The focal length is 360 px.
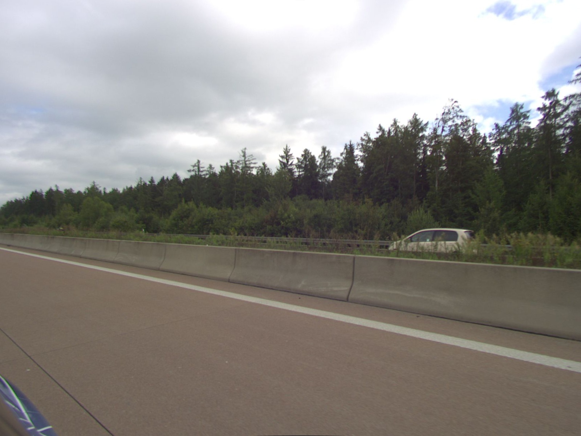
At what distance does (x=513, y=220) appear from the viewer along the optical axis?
56.3 meters

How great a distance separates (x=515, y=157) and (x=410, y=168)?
1971 centimetres

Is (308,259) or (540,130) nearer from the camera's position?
(308,259)

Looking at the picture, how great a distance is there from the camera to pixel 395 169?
71.9 meters

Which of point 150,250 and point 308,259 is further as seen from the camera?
point 150,250

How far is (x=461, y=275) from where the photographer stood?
17.5ft

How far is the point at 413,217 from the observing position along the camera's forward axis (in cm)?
4864

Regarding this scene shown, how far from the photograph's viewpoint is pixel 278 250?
9.24m

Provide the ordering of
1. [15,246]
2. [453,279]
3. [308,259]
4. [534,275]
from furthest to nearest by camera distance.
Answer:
[15,246]
[308,259]
[453,279]
[534,275]

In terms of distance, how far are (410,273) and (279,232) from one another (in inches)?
1961

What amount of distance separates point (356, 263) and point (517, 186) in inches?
3004

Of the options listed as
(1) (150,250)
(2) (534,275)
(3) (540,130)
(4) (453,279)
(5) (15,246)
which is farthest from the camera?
(3) (540,130)

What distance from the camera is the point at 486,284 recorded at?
5.10 meters

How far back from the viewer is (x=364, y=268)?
254 inches

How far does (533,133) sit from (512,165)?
12.1 m

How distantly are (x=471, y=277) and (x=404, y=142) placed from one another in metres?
72.2

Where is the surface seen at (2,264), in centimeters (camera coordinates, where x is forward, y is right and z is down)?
(1399, -1079, 170)

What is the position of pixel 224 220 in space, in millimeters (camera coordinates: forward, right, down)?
(70558, -12591, 520)

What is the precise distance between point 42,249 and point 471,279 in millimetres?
22218

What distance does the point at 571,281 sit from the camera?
4.44 metres

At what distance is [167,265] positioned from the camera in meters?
11.2

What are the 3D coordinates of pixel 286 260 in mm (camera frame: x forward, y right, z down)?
(7886, -81, 894)
